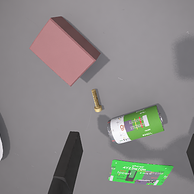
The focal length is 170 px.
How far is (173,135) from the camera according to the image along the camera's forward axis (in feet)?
0.56

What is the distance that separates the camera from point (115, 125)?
152 mm

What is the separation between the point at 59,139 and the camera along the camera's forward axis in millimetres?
203

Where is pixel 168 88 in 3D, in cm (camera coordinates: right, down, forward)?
(6.6, -0.8, 14.5)

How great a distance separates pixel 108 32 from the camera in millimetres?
131

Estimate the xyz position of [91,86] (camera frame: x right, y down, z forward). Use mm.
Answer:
(-6, -10, 158)

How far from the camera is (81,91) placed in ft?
0.53

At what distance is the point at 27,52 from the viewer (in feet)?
0.50

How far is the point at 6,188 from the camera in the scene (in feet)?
1.14

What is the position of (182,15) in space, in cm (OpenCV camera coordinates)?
(6.7, -6.8, 11.1)

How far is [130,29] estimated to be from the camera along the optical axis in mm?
126

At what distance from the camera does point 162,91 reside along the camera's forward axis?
14.8 cm
